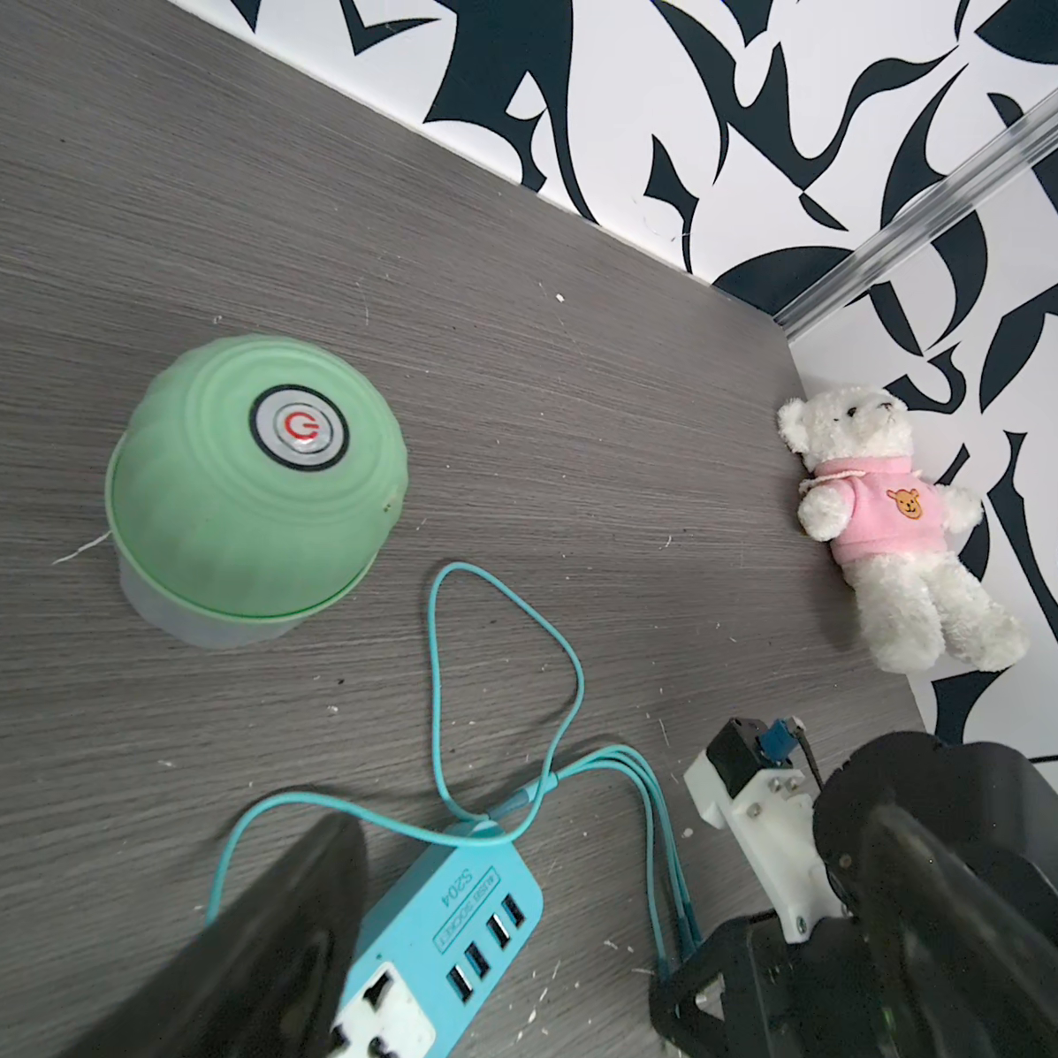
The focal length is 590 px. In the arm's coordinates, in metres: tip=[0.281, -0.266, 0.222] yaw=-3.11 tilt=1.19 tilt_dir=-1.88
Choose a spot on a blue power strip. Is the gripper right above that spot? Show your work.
Blue power strip: pixel (444, 928)
Where the gripper would land: (260, 901)
Error right in the picture ≈ 0.064 m
Error up in the picture ≈ -0.009 m
Picture right, in the arm's axes = (cos(yaw), sin(yaw)) = (cos(-3.11), sin(-3.11)) = (-1.000, -0.032)
Picture up, in the arm's axes = (-sin(yaw), cos(yaw)) = (0.032, -1.000)
Move = error right · picture right + error up · picture up = 0.064 · (-1.000, -0.032) + (-0.009) · (0.032, -1.000) = (-0.064, 0.007) m
Goal = tip + move = (0.281, -0.266) + (-0.064, 0.007) = (0.217, -0.259) m
Length of the move = √((-0.064)² + 0.007²) = 0.064 m
Lined up (within 0.02 m)? 0.064 ≥ 0.02, so no
